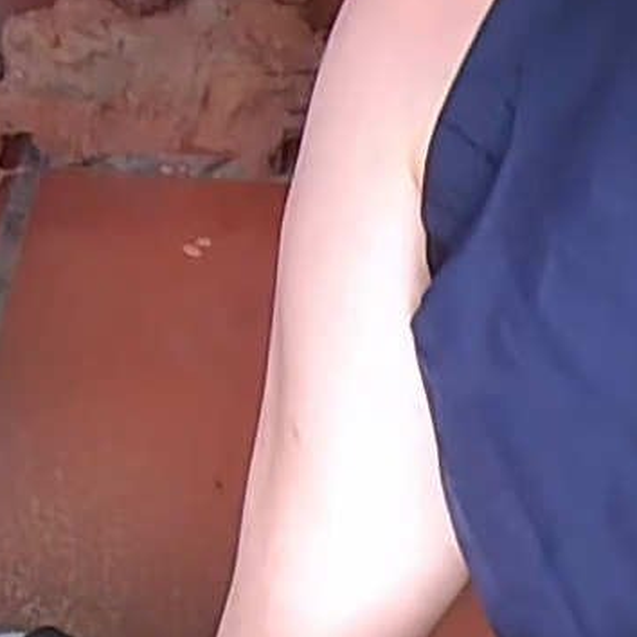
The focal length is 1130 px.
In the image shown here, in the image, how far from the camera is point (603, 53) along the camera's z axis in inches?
12.34

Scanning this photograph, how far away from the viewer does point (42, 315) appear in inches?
28.29

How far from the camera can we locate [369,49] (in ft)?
1.142

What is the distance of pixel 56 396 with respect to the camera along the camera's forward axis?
2.256ft

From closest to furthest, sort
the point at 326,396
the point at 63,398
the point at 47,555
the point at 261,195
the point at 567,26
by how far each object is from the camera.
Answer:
the point at 567,26, the point at 326,396, the point at 47,555, the point at 63,398, the point at 261,195

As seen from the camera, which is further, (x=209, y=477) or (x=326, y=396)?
(x=209, y=477)

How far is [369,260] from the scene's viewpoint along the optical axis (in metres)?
0.354

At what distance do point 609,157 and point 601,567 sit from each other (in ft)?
0.389

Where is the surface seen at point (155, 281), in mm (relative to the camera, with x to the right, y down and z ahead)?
(-108, -24, 740)

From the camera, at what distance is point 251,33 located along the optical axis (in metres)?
0.751

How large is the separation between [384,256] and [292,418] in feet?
0.235

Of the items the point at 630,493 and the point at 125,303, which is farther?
the point at 125,303

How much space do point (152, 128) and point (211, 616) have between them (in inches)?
12.15

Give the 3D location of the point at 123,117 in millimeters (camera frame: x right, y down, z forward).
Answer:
(-124, -127, 710)

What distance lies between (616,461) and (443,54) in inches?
4.98

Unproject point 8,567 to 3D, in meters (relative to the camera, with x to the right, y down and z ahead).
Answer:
(-0.175, 0.140, 0.618)

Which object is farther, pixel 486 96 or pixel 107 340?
pixel 107 340

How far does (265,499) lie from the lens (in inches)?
16.24

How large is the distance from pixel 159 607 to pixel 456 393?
358 mm

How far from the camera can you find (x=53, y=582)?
61.8cm

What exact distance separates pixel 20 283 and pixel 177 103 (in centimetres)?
15.5

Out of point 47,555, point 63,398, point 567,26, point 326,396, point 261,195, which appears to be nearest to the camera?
point 567,26

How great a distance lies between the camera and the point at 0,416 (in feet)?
2.225
